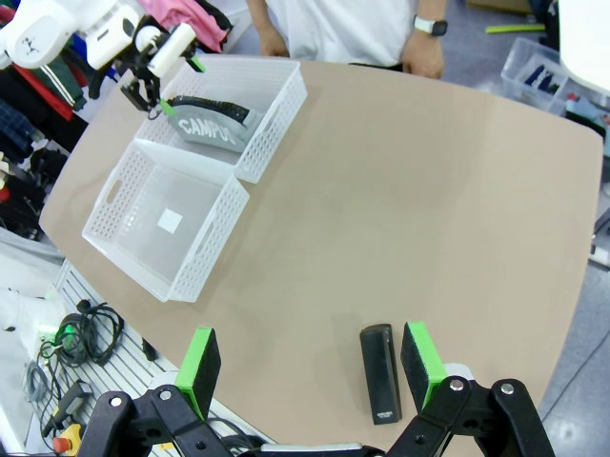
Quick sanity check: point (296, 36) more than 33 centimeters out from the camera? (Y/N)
Y

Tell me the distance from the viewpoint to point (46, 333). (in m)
0.728 meters

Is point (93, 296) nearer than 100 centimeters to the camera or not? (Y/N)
Y

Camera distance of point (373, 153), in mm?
500 millimeters

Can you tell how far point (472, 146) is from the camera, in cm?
44.9 centimeters

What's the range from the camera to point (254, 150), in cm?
50.9 centimeters

